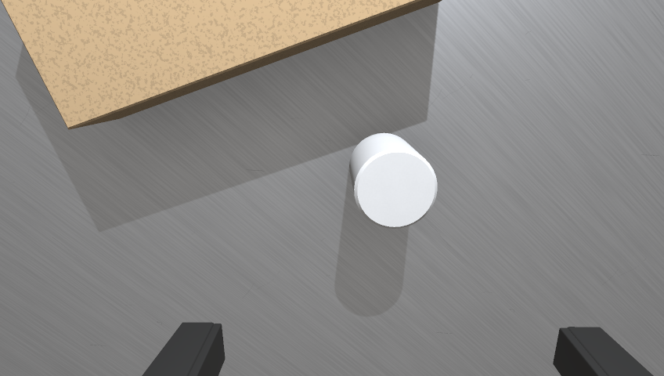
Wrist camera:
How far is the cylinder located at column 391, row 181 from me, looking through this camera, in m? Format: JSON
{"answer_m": 0.17}
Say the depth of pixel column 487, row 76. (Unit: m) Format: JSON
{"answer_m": 0.21}
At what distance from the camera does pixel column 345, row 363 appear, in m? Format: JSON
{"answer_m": 0.26}
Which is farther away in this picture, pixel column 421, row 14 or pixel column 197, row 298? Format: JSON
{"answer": "pixel column 197, row 298"}
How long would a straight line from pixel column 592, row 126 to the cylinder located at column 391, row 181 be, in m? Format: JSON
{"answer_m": 0.13}
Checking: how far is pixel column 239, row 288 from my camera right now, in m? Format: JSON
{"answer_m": 0.24}
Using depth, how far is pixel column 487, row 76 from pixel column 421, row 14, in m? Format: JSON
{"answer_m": 0.05}
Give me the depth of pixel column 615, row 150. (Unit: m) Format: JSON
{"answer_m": 0.22}
